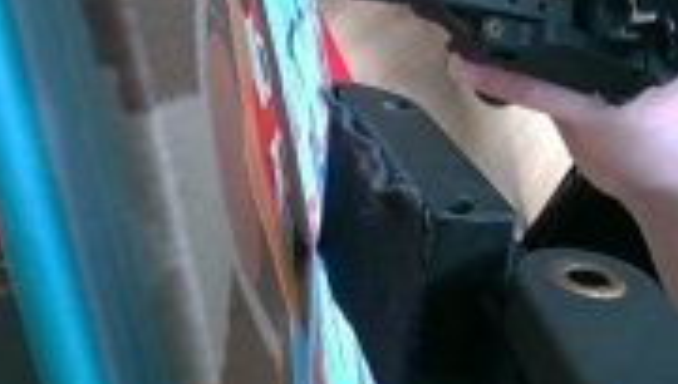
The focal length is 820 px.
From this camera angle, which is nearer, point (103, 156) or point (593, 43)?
point (103, 156)

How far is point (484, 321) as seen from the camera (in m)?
0.087

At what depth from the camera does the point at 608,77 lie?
292 millimetres

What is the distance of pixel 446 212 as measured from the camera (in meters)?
0.085

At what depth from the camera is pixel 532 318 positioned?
0.254 feet

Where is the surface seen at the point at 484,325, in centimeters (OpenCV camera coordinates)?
(1.4, 1.3, 8.7)

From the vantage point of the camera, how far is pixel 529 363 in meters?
0.077

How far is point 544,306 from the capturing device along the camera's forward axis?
7.8cm

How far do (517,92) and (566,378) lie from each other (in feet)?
0.902

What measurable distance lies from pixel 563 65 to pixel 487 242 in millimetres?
221

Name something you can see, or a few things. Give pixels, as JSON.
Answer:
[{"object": "blue book", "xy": [148, 62]}]

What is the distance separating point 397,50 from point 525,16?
0.083m

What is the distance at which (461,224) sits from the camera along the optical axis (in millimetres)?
84

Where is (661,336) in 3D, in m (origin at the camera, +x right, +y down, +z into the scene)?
(0.025, 0.012, 0.075)

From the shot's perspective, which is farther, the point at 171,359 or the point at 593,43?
the point at 593,43

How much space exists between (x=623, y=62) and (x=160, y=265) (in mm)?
257

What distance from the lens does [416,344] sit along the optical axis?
89 millimetres
